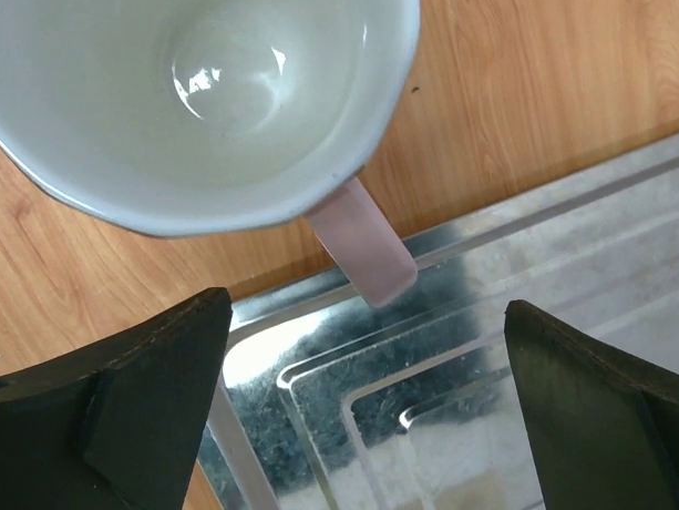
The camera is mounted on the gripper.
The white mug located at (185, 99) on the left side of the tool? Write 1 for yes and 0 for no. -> 1
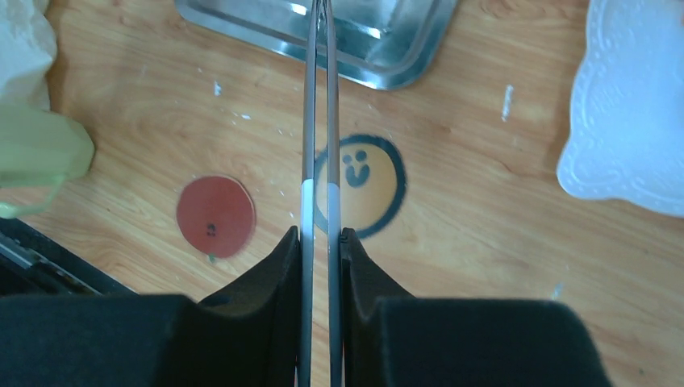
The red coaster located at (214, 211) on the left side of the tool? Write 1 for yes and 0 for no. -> 1
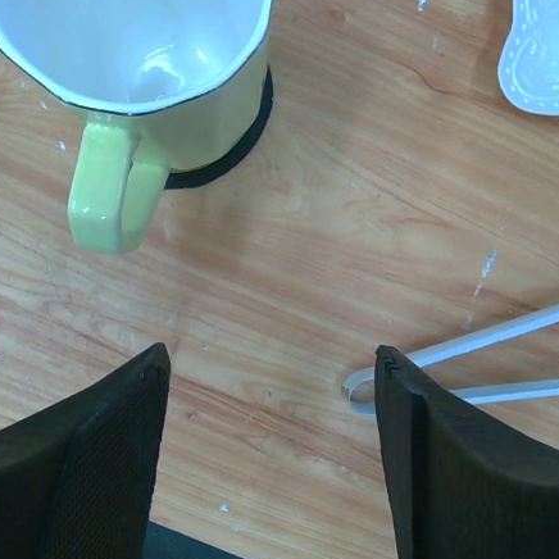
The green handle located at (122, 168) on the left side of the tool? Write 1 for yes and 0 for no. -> 1
